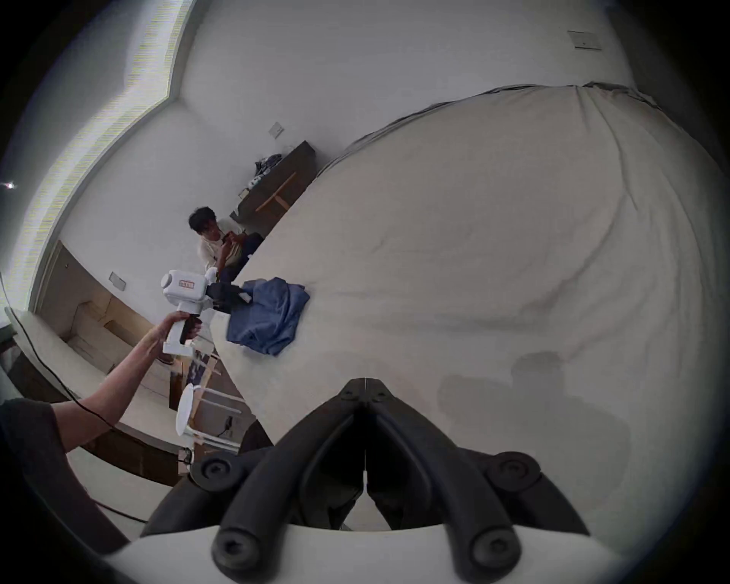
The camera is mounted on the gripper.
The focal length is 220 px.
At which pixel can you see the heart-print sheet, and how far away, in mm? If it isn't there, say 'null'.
null
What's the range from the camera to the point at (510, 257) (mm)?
230 mm
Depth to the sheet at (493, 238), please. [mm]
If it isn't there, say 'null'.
261 mm
